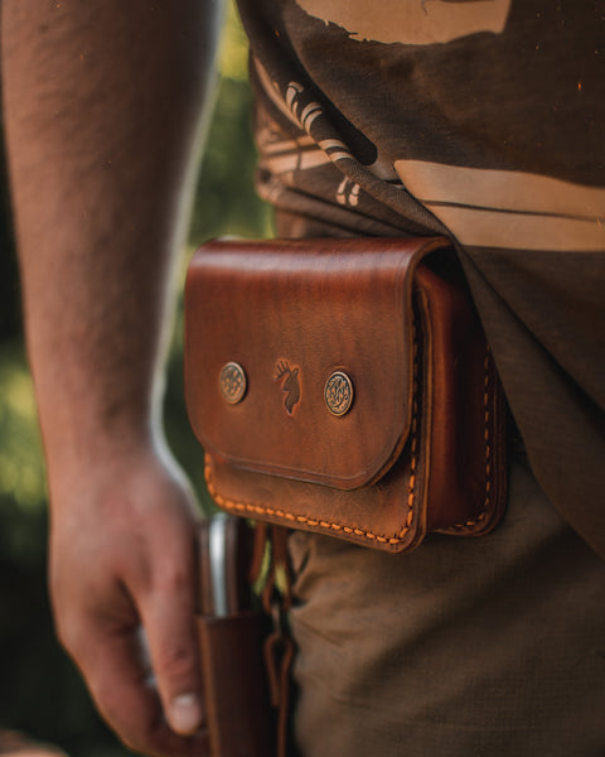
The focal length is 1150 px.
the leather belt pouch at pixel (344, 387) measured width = 135 mm.
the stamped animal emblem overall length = 23 mm.
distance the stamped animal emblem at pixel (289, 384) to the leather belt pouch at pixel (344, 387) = 35 mm.
